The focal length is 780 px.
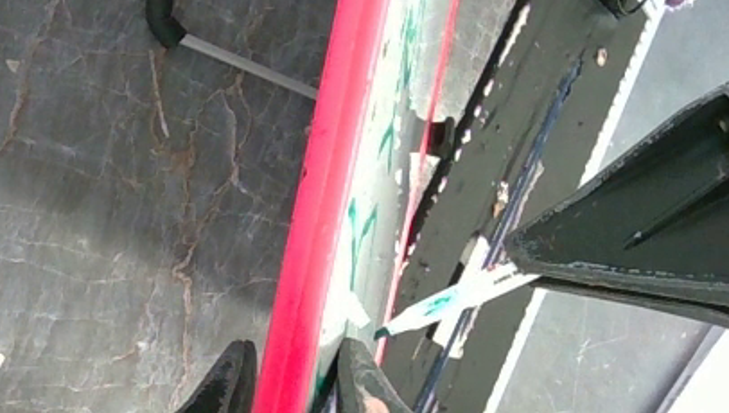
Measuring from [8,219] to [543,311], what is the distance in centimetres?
35.1

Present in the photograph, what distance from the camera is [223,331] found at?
342mm

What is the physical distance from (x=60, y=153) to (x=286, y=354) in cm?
21.4

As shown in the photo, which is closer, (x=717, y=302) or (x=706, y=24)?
(x=717, y=302)

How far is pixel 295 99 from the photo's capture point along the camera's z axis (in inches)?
14.25

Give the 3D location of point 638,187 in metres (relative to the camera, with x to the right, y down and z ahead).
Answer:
(0.085, -0.005, 0.250)

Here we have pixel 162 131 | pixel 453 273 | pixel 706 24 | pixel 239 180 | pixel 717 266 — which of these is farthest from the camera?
pixel 706 24

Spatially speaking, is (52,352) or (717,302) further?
(52,352)

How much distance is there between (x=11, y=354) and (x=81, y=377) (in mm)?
30

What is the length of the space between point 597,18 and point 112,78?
1.145 ft

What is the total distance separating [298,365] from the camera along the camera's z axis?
0.335 ft

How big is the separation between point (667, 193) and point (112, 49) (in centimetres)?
20.5

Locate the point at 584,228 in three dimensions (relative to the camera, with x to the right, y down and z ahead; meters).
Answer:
(0.069, 0.007, 0.251)

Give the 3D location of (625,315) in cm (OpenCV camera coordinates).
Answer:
(19.4, 8.2, 59.2)

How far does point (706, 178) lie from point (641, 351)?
406mm

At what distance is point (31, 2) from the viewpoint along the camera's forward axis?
10.83 inches

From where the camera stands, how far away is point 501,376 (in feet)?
1.597

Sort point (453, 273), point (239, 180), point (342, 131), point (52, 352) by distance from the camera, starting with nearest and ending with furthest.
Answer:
point (342, 131) < point (52, 352) < point (239, 180) < point (453, 273)

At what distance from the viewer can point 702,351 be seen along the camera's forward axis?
68.0 cm

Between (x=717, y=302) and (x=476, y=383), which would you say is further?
(x=476, y=383)

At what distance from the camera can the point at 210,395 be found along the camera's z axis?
11.1 cm

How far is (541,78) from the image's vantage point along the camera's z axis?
0.494 m

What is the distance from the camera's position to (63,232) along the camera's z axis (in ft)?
0.941
